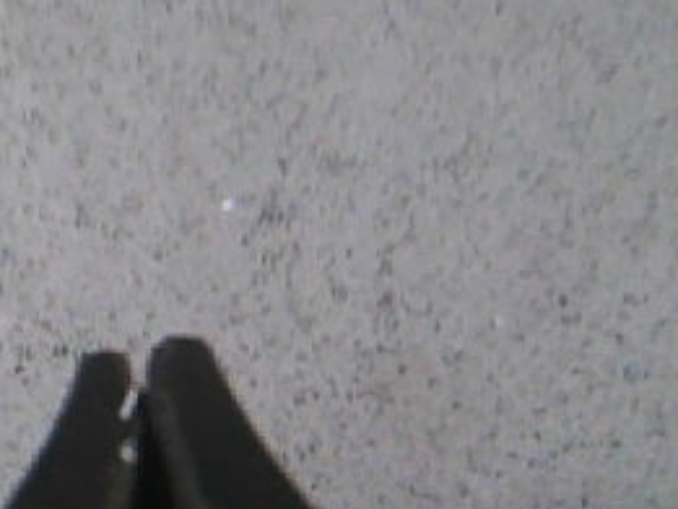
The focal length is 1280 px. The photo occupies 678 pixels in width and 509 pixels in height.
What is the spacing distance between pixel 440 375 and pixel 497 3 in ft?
0.37

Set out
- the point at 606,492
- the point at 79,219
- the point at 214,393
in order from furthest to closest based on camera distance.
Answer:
the point at 79,219, the point at 606,492, the point at 214,393

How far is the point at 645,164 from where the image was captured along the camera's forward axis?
34.4 cm

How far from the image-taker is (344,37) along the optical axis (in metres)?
0.36

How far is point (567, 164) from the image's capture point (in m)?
0.34

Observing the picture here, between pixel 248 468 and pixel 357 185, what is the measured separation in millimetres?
245

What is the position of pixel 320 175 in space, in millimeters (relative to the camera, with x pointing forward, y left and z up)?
(336, 4, 20)

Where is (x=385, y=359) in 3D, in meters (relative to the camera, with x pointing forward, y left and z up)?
(0.313, -0.011, -0.024)

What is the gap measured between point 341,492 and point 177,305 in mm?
58

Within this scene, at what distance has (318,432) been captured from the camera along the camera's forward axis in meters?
0.30

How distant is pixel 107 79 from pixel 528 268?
0.12m

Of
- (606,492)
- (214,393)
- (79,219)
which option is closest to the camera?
(214,393)

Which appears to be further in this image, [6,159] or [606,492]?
[6,159]

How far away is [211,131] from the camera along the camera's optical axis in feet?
1.11

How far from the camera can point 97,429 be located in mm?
97

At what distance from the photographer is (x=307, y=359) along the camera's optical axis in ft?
1.02

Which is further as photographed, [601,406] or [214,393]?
[601,406]

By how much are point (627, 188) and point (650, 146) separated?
15mm

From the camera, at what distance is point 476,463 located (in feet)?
1.00

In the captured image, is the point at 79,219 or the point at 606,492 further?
the point at 79,219

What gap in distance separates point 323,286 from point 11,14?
0.398 ft

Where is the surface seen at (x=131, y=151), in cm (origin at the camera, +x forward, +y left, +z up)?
(33.5, 5.4, 2.7)

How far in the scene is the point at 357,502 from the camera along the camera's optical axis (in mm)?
297
